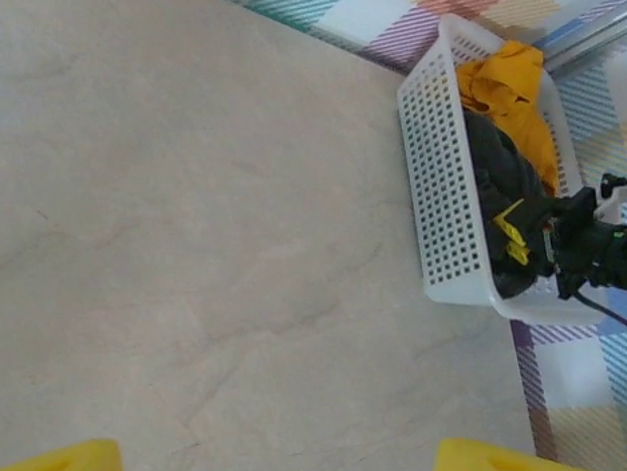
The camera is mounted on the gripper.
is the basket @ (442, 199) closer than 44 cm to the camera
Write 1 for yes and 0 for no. 0
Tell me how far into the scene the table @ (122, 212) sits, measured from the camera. approx. 39.6 cm
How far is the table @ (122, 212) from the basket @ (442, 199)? approx. 34.4 cm
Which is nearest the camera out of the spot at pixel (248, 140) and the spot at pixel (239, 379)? the spot at pixel (239, 379)
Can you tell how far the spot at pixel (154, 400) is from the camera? approx. 36.9 cm
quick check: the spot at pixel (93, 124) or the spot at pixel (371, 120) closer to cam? the spot at pixel (93, 124)
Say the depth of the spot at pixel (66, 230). approx. 36.3 cm
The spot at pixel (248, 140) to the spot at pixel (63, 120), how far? approx. 17.2 cm
